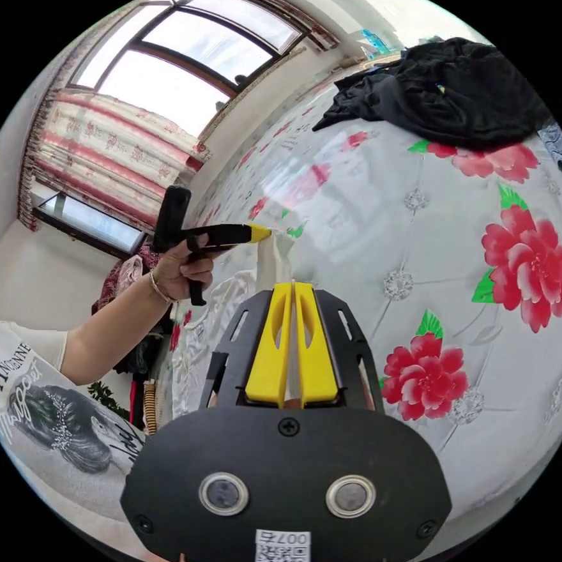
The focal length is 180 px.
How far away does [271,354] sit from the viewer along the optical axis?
0.239 feet

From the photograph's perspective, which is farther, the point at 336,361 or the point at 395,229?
the point at 395,229

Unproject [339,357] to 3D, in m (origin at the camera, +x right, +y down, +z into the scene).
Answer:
(0.025, 0.032, 0.069)

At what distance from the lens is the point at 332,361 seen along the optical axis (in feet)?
0.224

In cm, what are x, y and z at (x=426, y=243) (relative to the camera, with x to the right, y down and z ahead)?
(16.8, -4.6, 16.6)

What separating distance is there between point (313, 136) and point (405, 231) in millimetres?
553

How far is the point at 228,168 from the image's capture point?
4.828 ft

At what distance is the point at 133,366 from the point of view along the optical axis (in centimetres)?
88.9

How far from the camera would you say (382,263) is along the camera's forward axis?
0.651ft

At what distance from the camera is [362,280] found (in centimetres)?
21.1

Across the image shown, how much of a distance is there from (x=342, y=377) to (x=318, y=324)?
0.100ft

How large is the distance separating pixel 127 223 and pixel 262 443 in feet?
8.038

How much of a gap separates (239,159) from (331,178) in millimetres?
1433

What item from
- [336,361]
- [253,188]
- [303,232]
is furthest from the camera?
[253,188]

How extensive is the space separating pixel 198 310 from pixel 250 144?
1524mm

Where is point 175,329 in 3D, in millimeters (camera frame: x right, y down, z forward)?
(-524, 234, 785)

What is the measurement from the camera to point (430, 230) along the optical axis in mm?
166

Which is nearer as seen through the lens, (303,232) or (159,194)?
(303,232)

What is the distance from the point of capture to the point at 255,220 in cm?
52.5

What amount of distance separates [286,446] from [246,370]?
0.034 m

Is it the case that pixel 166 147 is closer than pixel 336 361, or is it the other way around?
pixel 336 361

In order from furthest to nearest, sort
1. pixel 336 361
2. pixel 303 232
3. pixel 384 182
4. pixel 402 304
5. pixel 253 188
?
pixel 253 188 > pixel 303 232 > pixel 384 182 > pixel 402 304 > pixel 336 361

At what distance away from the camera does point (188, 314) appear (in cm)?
69.0
